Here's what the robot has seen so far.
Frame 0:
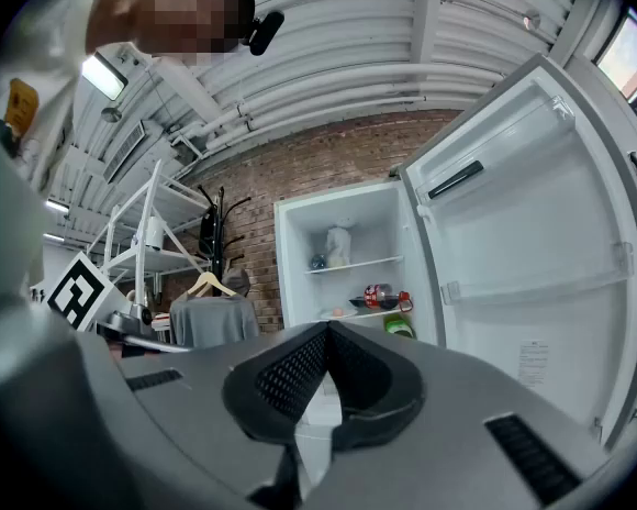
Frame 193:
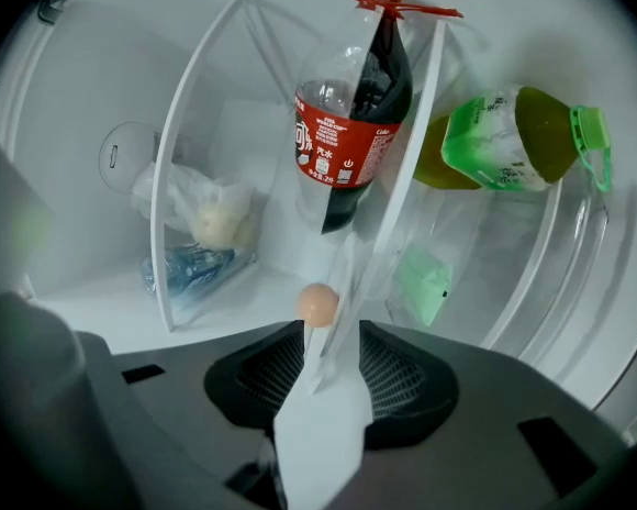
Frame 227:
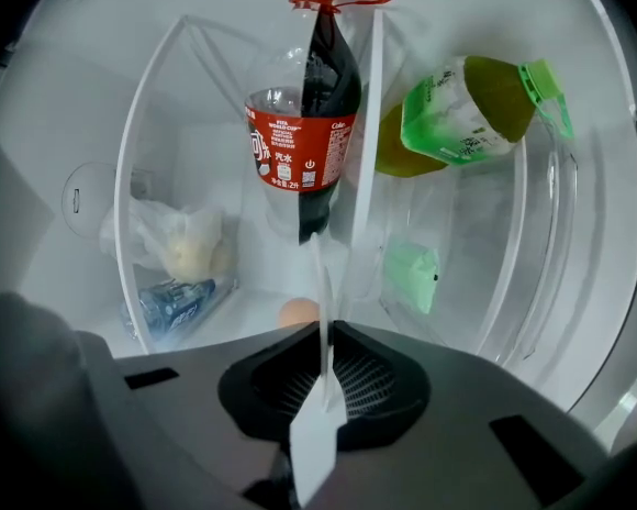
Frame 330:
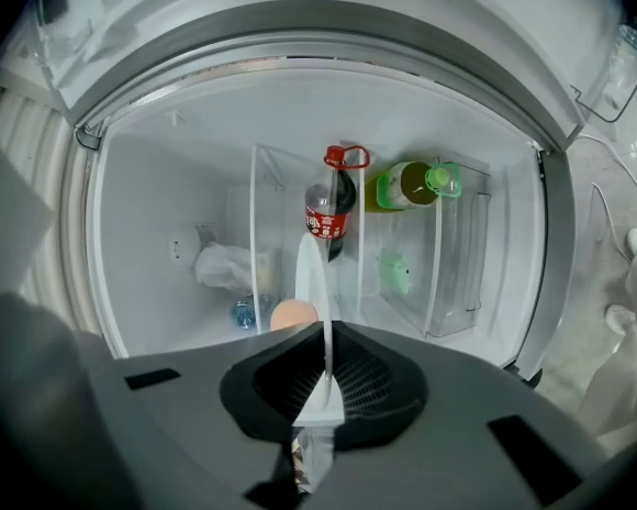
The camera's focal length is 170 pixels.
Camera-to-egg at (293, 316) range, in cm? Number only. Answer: 14.0
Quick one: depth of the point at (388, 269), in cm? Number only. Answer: 48.6
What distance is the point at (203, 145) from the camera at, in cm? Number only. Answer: 24.5
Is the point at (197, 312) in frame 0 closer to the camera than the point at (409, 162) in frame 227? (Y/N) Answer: N.
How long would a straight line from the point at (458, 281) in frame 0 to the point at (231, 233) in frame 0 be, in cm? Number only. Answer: 150.9
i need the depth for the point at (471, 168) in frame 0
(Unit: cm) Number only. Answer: 20.4
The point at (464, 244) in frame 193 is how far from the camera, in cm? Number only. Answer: 32.4
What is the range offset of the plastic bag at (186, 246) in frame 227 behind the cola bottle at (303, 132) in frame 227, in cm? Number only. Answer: 10.4
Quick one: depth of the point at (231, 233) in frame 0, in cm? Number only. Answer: 134.3
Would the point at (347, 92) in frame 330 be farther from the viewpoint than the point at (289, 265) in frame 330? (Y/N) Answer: N.
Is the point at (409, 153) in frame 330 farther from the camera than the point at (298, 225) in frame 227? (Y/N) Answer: Y.
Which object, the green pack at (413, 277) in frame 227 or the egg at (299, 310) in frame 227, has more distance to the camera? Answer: green pack
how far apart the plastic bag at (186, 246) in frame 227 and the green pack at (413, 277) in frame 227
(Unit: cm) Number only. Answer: 35.8
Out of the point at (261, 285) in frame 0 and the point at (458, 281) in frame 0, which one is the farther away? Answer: point at (261, 285) in frame 0
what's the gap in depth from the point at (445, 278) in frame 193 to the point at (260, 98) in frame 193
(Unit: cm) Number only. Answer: 7.2
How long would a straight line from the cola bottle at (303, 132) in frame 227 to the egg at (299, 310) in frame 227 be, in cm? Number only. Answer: 14.4
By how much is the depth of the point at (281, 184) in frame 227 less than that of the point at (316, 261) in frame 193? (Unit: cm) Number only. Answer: 25.9
